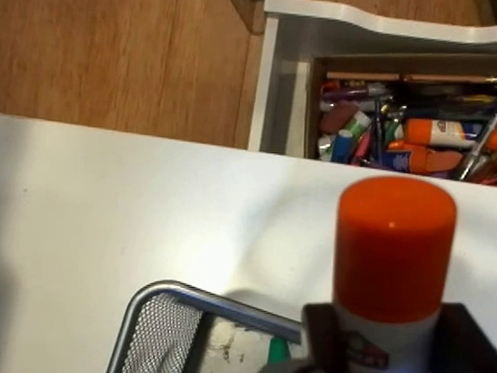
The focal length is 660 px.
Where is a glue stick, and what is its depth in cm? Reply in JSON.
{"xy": [397, 209], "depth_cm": 13.9}
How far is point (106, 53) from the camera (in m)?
1.216
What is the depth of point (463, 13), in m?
1.154
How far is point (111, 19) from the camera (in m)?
1.215
